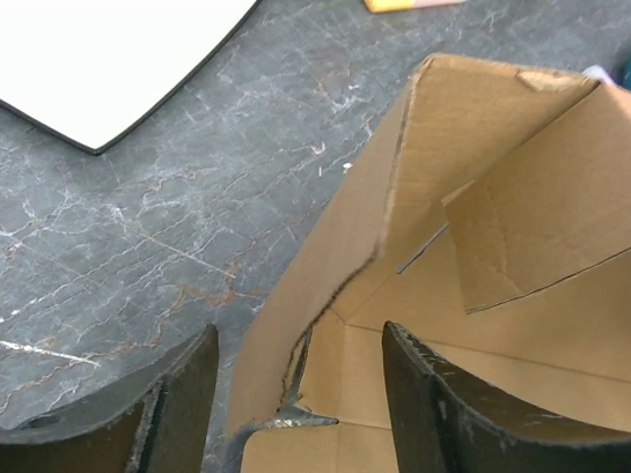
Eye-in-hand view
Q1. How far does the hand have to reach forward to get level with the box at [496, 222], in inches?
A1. For the fingertips to be even with the box at [496, 222], the arm must advance 1.1 in.

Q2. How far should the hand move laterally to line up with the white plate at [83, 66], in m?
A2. Relative to the jaws, the side-to-side position of the white plate at [83, 66] is 0.133 m to the left.

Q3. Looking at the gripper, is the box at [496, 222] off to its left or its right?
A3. With respect to the fingers, the box at [496, 222] is located on the right.

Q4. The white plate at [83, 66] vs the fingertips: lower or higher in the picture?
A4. In the picture, the white plate at [83, 66] appears higher than the fingertips.

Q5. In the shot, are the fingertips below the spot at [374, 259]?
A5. Yes.

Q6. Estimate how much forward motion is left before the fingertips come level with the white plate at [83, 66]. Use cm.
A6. In the gripper's forward direction, the gap from the tips to the white plate at [83, 66] measures 19.4 cm.

